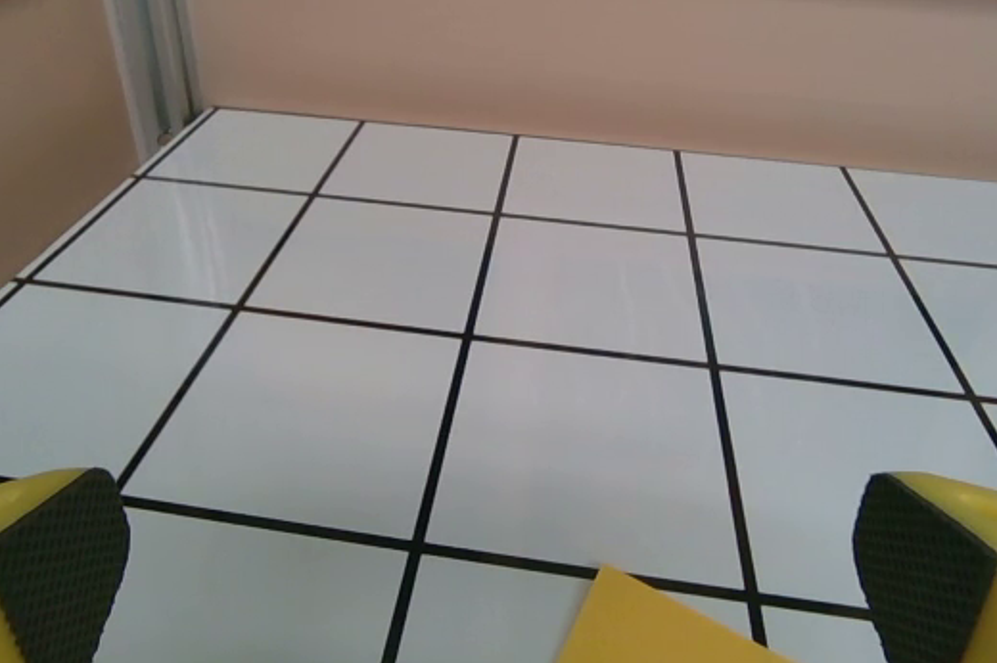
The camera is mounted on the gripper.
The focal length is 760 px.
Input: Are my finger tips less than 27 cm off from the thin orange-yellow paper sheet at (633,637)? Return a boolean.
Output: True
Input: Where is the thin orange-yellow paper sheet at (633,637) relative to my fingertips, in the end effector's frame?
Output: Right: 4.1 cm / down: 12.1 cm / forward: 6.8 cm
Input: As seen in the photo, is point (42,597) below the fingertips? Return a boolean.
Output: True
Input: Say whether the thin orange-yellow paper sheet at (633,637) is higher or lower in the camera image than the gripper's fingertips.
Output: Lower
